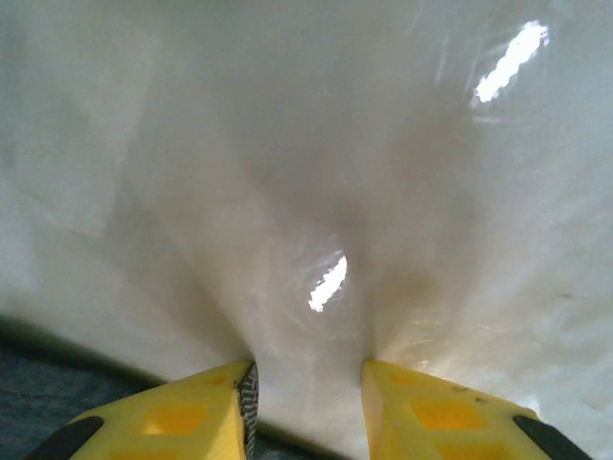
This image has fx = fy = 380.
- measured depth of pixel (456,65): 5.1 cm.
- est. distance pixel (263,426) to pixel (291,297): 5.4 cm.
- pixel (347,424) or pixel (63,215) nearer camera: Pixel (63,215).
- Distance (pixel (347,424), pixel (456,65)): 9.6 cm.
- pixel (6,367) z-depth: 8.5 cm.
